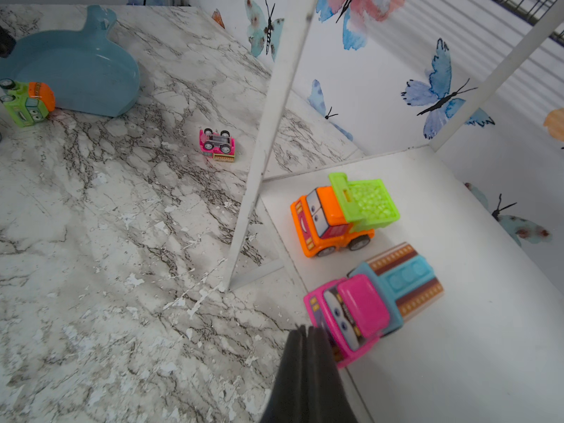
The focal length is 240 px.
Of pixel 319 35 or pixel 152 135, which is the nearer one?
pixel 152 135

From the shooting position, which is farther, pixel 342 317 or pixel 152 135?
pixel 152 135

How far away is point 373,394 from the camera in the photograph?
95mm

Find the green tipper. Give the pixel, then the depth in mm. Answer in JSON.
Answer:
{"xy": [341, 216], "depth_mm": 102}

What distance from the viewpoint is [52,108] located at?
12.10 inches

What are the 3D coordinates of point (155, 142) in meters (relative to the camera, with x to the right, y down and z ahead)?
(-0.171, -0.088, 0.339)

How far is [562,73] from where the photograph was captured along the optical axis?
0.839ft

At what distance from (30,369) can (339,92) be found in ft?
1.68

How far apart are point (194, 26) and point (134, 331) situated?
574 millimetres

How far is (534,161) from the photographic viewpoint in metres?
0.31

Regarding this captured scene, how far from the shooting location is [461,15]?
0.957ft

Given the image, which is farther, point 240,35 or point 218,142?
point 240,35

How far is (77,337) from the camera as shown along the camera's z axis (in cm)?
21.1

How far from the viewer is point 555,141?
283 millimetres

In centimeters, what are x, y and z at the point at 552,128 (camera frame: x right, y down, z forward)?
(35.4, -10.1, 28.1)

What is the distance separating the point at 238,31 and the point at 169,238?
0.49 meters

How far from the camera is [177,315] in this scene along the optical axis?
0.781 feet

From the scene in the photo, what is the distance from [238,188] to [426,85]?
324 millimetres
